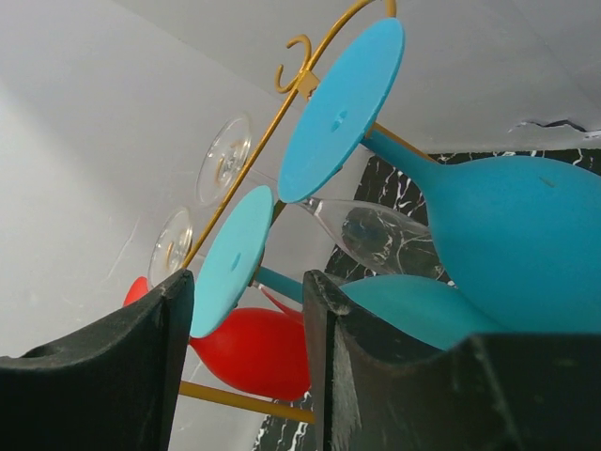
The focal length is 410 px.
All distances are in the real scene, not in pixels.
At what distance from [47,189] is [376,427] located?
0.59m

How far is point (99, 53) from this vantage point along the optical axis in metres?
0.54

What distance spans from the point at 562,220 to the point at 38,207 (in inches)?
23.00

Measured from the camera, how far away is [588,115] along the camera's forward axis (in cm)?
41.0

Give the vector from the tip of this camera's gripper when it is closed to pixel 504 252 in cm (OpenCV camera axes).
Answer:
(10.2, -0.8, 2.2)

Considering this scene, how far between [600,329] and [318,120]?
0.453ft

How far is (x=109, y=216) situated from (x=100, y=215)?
1.2 centimetres

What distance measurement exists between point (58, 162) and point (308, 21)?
1.234 ft

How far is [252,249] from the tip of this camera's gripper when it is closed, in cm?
2.1

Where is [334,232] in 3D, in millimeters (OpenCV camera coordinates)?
(26, 6, 319)

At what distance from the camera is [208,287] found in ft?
0.63

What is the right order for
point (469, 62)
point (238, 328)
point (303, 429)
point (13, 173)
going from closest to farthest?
1. point (238, 328)
2. point (469, 62)
3. point (13, 173)
4. point (303, 429)

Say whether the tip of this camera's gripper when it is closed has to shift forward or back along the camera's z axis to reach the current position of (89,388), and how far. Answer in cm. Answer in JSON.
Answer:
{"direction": "back", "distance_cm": 9.2}

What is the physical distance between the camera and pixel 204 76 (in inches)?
23.95

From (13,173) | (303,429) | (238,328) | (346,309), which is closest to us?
(346,309)

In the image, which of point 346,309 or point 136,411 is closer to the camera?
point 136,411

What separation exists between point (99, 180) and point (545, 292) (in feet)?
1.81

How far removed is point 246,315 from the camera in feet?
1.19

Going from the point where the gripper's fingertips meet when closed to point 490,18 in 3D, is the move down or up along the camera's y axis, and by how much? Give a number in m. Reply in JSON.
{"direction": "up", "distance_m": 0.186}

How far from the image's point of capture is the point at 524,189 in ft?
0.55

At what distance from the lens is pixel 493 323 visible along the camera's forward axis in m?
0.19

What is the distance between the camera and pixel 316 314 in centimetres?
10.8

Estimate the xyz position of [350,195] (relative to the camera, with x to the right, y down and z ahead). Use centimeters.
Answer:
(8.9, -5.3, 74.7)

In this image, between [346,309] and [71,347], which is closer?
[71,347]

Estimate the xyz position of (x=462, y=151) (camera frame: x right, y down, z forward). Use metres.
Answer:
(0.217, -0.099, 0.568)

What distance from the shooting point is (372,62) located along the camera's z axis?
13.9 cm

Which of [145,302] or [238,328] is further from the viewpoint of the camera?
[238,328]
